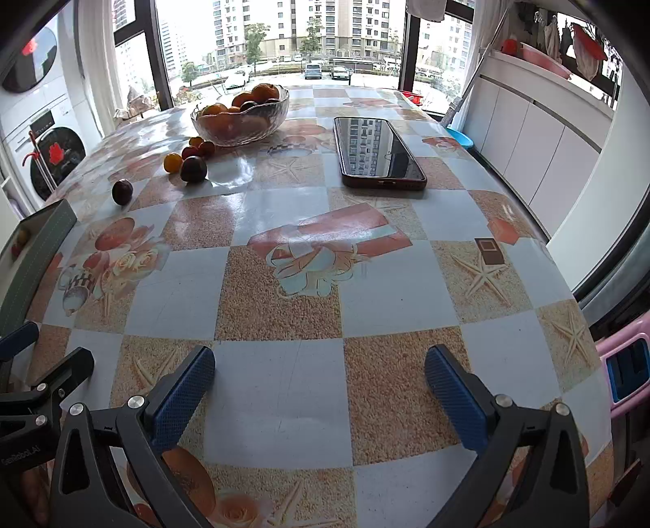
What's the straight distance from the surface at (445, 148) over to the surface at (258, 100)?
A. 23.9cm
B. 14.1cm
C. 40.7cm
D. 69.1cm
A.

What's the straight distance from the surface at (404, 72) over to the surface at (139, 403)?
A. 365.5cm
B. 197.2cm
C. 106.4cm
B.

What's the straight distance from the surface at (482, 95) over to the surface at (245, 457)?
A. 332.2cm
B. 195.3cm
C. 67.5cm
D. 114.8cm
B.

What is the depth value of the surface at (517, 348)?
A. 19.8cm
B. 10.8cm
B.

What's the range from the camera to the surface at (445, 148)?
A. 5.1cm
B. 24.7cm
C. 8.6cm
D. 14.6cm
B.

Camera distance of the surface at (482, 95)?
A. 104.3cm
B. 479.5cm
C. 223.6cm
A.

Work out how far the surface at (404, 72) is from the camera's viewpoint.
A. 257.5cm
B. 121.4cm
B.

